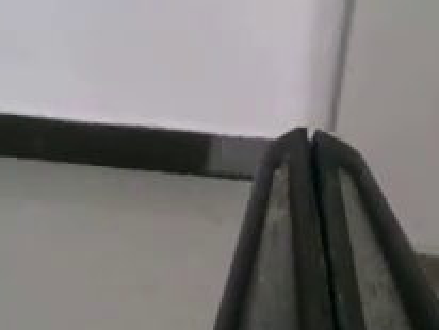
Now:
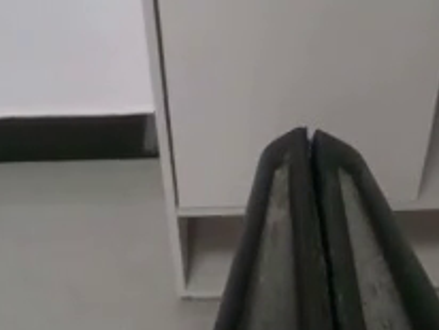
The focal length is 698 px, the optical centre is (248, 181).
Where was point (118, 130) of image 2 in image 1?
[244, 152]
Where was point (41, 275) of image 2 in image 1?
[162, 282]
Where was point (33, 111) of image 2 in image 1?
[167, 124]
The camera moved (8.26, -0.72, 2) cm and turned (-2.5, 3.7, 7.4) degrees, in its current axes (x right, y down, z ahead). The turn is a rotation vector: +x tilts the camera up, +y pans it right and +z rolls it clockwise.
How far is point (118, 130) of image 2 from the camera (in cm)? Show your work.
Same point in image 1: (244, 152)
Lens distortion: small
With the camera's turn undone = (244, 152) rotated by (2.5, -3.7, -7.4) degrees = (193, 125)
Parallax in x = 193 − 118 = 75 px
Pixels from centre = 193 − 248 = -55 px
Depth = (focal length × move right − pixels from centre × move ahead) ÷ parallax = (698 × 8.26 − (-55) × 2) ÷ 75 = (5765.48 − (-110)) ÷ 75 = 5875.48 ÷ 75 = 78.3 cm
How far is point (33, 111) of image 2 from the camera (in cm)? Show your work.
Same point in image 1: (167, 124)
Lens distortion: small
With the camera's turn undone = (167, 124) rotated by (2.5, -3.7, -7.4) degrees = (112, 107)
Parallax in x = 112 − 33 = 79 px
Pixels from centre = 112 − 248 = -136 px
Depth = (focal length × move right − pixels from centre × move ahead) ÷ parallax = (698 × 8.26 − (-136) × 2) ÷ 79 = (5765.48 − (-272)) ÷ 79 = 6037.48 ÷ 79 = 76.4 cm
